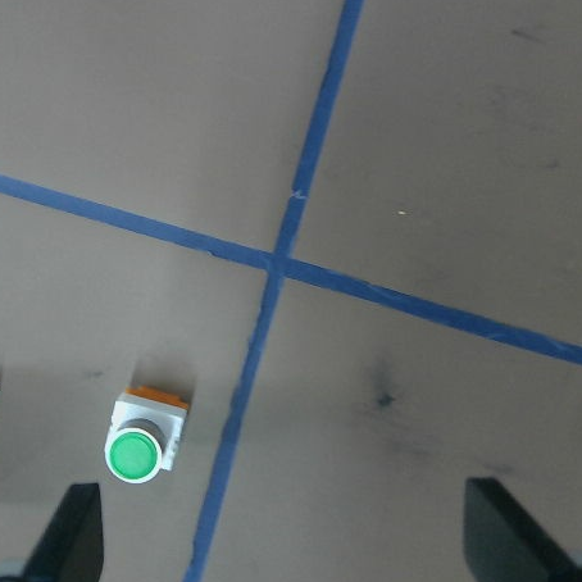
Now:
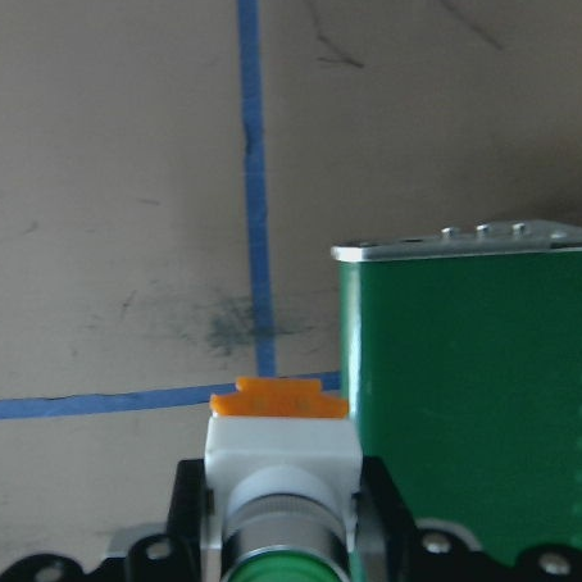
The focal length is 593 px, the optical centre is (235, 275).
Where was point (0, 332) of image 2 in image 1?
[483, 247]
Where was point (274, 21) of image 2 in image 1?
out of view
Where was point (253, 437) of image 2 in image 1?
out of view
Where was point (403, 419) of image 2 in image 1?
out of view
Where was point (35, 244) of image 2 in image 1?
[550, 180]
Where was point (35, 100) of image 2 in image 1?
out of view
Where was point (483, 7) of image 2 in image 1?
out of view
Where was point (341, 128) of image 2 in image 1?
out of view
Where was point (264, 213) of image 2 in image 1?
out of view
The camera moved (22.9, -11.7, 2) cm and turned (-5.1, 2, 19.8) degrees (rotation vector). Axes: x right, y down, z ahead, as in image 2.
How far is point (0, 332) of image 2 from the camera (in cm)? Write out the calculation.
Same point in image 1: (483, 247)
Lens distortion: small
Corrected for the turn = (483, 247) rotated by (5.1, -2, -19.8) degrees = (430, 116)
Disparity in x = 430 - 0 = 430 px
Pixels from centre = 430 - 235 = 195 px
Depth = (focal length × move right - pixels from centre × move ahead) / disparity = (593 × 22.9 - 195 × 2) / 430 = (13579.7 - 390) / 430 = 13189.7 / 430 = 30.7 cm
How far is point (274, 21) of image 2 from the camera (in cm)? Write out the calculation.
Same point in image 1: out of view, so can't triangulate
Depth by eye ≈ 28.2 cm
